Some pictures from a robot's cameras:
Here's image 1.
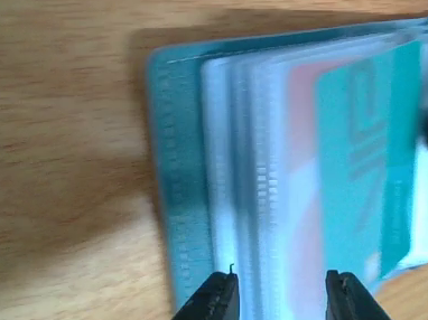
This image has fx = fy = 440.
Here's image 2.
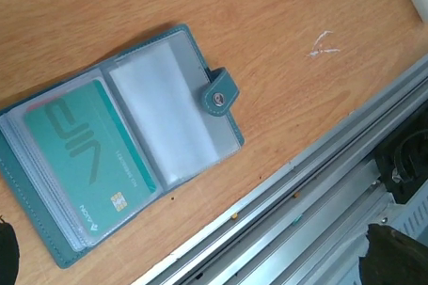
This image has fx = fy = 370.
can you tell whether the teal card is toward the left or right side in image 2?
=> Left.
